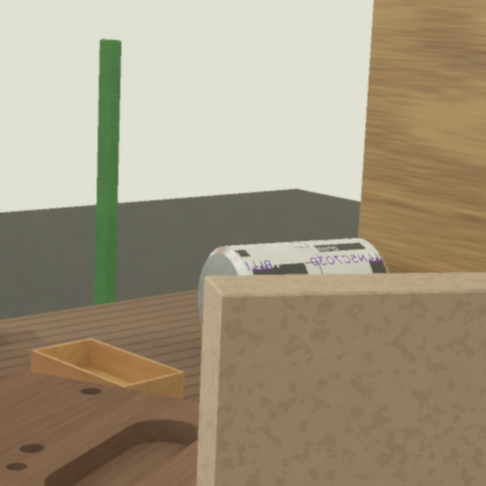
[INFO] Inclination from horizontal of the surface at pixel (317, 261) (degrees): 37
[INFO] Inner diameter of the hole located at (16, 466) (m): 0.01
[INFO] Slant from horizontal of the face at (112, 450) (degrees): 90
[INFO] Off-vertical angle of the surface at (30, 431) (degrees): 90
